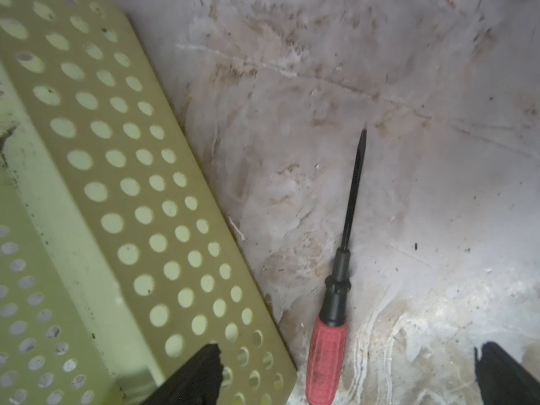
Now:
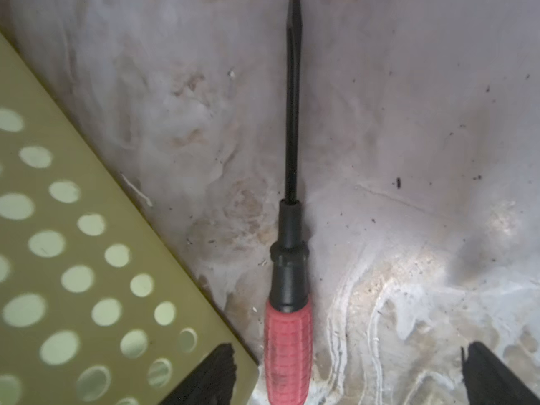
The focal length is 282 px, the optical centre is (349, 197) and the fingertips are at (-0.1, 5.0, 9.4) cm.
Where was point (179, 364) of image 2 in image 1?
[252, 354]
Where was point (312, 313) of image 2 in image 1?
[346, 332]
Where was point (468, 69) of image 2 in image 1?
[463, 185]
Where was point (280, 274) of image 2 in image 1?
[331, 298]
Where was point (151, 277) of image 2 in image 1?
[241, 289]
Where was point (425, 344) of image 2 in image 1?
[427, 367]
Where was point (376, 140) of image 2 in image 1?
[403, 218]
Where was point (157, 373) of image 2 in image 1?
[241, 358]
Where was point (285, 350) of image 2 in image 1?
[326, 354]
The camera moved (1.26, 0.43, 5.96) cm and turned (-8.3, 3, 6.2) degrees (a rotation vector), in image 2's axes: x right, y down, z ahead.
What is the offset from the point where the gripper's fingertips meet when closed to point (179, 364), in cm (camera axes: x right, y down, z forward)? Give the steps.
Same point in image 1: (252, 354)
Lens distortion: small
With the camera's turn undone = (252, 354) rotated by (8.3, -3, -6.2) degrees = (257, 316)
Disparity in x = 257 - 179 = 78 px
Pixels from centre = 257 - 349 = -92 px
Depth = (focal length * move right - pixels from centre * move ahead) / disparity = (282 * 1.26 - (-92) * 5.96) / 78 = (355.32 - (-548.32)) / 78 = 903.64 / 78 = 11.6 cm
Right of the camera ≈ -7.0 cm
Down from the camera ≈ 6.5 cm
From the fingertips = (right, down, depth) - fingertips = (-7.0, 6.5, 11.6) - (-0.1, 5.0, 9.4) = (-6.9, 1.5, 2.2) cm
Between the fingers? no
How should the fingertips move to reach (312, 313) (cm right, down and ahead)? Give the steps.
Same point in image 1: (346, 332)
Lens distortion: small
With the camera's turn undone = (346, 332) rotated by (8.3, -3, -6.2) degrees = (343, 285)
Disparity in x = 343 - 312 = 31 px
Pixels from centre = 343 - 349 = -6 px
Depth = (focal length * move right - pixels from centre * move ahead) / disparity = (282 * 1.26 - (-6) * 5.96) / 31 = (355.32 - (-35.76)) / 31 = 391.08 / 31 = 12.6 cm
Right of the camera ≈ -1.7 cm
Down from the camera ≈ 4.9 cm
From the fingertips = (right, down, depth) - fingertips = (-1.7, 4.9, 12.6) - (-0.1, 5.0, 9.4) = (-1.6, -0.1, 3.2) cm
Between the fingers? no
